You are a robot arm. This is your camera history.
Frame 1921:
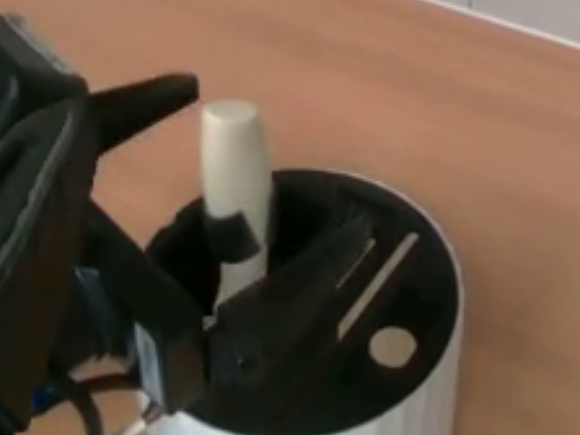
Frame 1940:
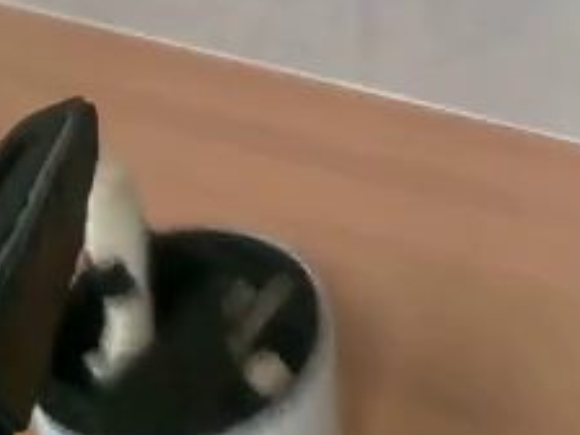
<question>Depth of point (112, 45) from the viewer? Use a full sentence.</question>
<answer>Point (112, 45) has a depth from the camera of 106.7 cm.</answer>
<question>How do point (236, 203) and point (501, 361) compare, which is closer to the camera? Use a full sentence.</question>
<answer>Of point (236, 203) and point (501, 361), the one in front from the camera's view is point (501, 361).</answer>
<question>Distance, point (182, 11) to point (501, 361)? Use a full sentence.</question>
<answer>Between point (182, 11) and point (501, 361), the distance is 55.1 cm.</answer>
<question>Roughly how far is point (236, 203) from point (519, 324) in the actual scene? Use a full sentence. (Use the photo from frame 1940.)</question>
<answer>The distance from point (236, 203) to point (519, 324) is 29.7 cm.</answer>
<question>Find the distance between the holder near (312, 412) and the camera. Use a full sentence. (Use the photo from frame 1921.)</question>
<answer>The distance between the lens and the holder near (312, 412) is 35.0 cm.</answer>
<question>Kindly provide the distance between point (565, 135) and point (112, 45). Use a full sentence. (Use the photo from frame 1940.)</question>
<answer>The segment joining point (565, 135) and point (112, 45) has a length of 56.7 cm.</answer>
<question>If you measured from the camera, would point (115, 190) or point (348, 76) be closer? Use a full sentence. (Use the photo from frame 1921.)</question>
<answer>In the depth comparison of point (115, 190) and point (348, 76), the closer one is point (115, 190).</answer>
